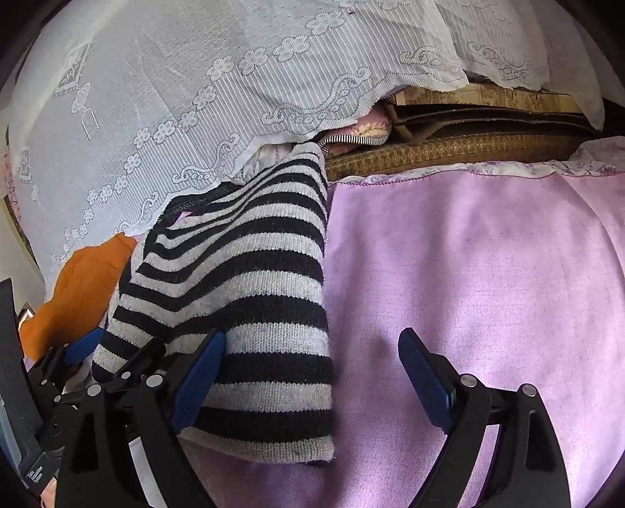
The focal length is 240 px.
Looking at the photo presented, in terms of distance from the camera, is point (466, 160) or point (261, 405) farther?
point (466, 160)

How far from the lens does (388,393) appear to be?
10.8 centimetres

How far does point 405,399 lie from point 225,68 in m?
0.452

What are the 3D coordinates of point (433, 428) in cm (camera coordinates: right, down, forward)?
(5.7, 7.6, 8.5)

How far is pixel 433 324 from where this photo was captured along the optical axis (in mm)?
124

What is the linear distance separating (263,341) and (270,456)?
54mm

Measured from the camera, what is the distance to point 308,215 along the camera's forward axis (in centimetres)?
16.0

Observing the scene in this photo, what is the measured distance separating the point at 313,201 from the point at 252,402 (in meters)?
0.138

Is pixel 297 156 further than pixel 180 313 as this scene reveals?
Yes

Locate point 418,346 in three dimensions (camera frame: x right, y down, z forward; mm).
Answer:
(46, 35, 94)

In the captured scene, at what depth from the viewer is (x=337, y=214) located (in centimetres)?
20.8

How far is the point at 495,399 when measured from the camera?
6.2 centimetres

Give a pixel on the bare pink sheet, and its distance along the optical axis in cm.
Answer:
(488, 274), 12.4 cm

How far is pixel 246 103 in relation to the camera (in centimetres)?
30.1

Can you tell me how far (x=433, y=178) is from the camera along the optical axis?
0.662 ft

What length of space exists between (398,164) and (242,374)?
33.2cm

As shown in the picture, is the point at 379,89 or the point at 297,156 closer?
the point at 297,156

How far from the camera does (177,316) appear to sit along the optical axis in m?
0.162
